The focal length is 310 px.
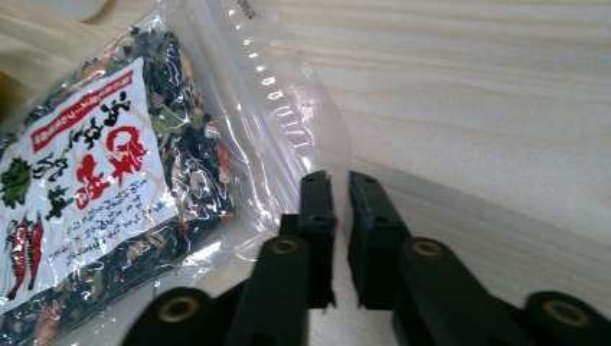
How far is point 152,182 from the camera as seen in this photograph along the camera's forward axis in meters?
0.141

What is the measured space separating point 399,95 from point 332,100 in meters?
0.028

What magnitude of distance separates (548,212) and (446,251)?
0.056 m

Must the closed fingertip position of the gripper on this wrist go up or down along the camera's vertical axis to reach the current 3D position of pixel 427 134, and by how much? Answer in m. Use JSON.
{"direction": "up", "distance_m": 0.021}

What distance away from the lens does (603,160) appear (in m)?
0.095

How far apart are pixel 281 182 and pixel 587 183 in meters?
0.098

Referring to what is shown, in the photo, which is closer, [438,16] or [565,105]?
[565,105]

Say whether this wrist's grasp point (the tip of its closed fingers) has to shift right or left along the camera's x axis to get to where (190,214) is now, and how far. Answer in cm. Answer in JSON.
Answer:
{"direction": "left", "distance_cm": 5.8}

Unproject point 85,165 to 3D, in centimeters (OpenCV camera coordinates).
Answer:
(-11.3, -0.4, 15.9)

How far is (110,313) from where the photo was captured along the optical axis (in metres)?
0.148

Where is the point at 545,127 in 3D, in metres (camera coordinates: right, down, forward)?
(0.079, -0.015, 0.103)

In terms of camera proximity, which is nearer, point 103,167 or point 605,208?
point 605,208

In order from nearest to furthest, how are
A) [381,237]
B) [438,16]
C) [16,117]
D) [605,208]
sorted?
[381,237], [605,208], [438,16], [16,117]

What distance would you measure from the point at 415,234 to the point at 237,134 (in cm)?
8.8

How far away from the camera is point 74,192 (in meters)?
0.158

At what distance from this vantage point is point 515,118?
0.107 m

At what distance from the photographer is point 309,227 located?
75 millimetres

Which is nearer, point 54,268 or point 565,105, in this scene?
point 565,105

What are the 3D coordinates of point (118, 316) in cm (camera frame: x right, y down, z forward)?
(-8.6, 6.6, 14.4)

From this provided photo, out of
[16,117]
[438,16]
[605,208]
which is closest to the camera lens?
[605,208]

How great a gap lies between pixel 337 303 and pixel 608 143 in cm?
9.9

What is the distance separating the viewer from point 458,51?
0.120m

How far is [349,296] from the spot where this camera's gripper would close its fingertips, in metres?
0.037

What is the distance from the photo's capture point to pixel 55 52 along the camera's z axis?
0.757 feet

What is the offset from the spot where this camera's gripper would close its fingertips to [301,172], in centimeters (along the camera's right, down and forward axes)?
(-1.0, -0.7, 0.3)

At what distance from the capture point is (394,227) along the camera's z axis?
72mm

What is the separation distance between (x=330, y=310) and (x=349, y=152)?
0.196 feet
